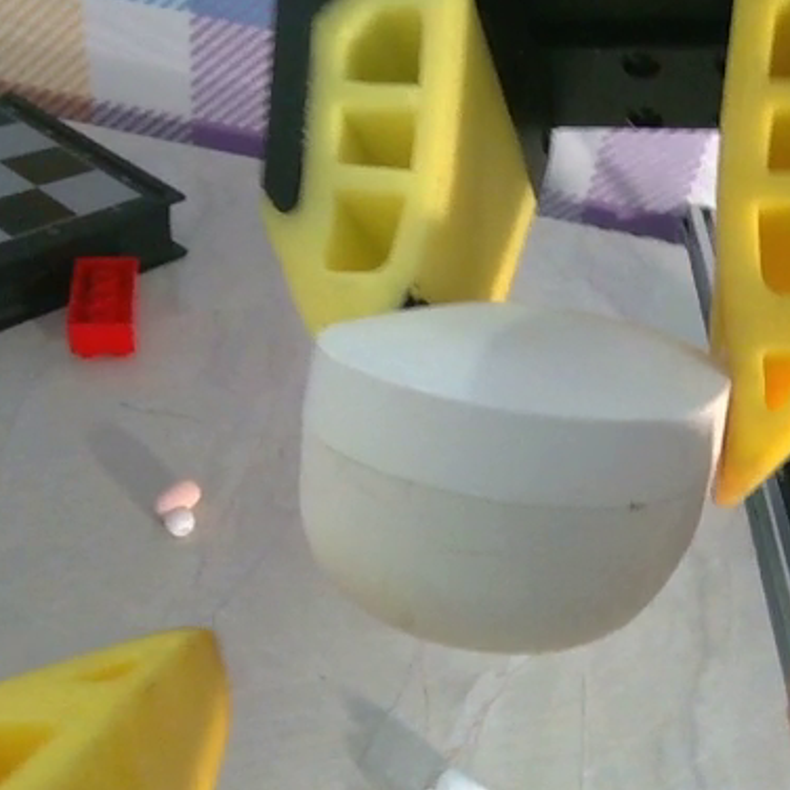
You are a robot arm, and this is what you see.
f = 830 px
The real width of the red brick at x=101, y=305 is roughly 3.6 cm.
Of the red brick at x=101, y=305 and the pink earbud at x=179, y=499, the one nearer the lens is the pink earbud.
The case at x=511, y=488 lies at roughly 6.4 cm from the camera.
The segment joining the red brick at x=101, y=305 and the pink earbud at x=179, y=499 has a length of 13.8 cm.
